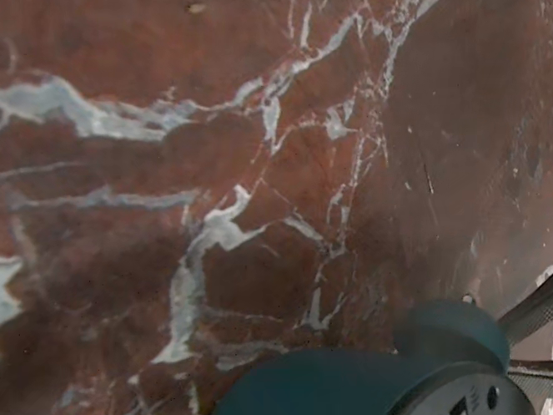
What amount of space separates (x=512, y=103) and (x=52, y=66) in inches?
7.51

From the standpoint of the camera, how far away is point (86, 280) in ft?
0.424

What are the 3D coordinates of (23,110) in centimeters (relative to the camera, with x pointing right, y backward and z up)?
(-4.2, -12.4, 1.6)

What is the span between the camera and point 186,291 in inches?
5.59

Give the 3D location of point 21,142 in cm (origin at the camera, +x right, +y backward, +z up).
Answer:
(-4.2, -12.4, 1.0)

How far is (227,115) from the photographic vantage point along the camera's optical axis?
15.0 centimetres

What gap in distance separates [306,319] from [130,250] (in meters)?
0.051

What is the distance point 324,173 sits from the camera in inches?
6.69

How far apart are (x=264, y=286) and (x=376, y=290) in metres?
0.044

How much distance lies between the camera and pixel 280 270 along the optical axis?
0.159m

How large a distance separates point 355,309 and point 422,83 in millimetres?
81

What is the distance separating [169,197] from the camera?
0.461 ft

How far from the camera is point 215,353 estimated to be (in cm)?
14.6

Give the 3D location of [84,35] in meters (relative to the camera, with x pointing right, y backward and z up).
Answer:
(-0.034, -0.131, 0.031)

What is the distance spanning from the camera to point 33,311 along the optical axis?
124mm

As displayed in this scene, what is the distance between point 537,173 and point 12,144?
22.3cm

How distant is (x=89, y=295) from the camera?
0.425 feet

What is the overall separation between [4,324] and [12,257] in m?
0.011
